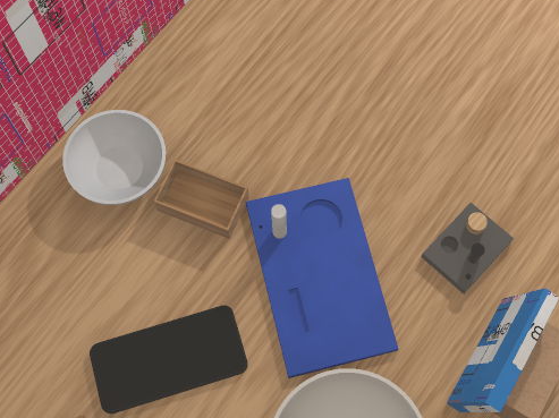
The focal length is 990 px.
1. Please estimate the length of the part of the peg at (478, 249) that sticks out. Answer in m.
0.028
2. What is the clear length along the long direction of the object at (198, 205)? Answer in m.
0.087
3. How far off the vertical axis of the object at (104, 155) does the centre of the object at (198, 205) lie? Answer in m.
0.109
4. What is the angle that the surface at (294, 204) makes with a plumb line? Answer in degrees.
90
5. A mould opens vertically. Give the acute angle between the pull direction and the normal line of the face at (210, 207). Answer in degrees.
0
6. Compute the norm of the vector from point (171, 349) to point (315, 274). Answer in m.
0.177
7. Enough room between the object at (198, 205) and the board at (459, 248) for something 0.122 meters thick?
yes
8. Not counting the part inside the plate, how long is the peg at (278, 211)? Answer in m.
0.069
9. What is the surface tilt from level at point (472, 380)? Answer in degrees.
74
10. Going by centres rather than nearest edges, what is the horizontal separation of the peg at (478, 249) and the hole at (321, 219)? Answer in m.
0.177
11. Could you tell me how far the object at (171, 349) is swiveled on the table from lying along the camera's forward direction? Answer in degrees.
76
